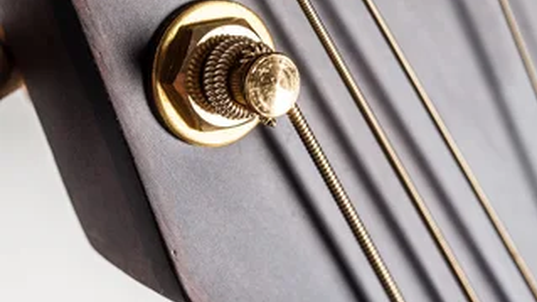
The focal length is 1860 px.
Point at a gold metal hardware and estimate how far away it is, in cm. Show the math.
Pixel: (219, 75)
Edges: (164, 32), (278, 117)
Apparent size = √((278 - 164)² + (117 - 32)²) = 142 px
Actual size ≈ 1.5 cm
Depth = focal length × actual size / apparent size = 1860 × 1.5 / 142 = 19.6 cm
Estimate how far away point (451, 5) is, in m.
0.23
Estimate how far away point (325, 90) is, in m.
0.21
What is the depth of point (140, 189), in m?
0.20
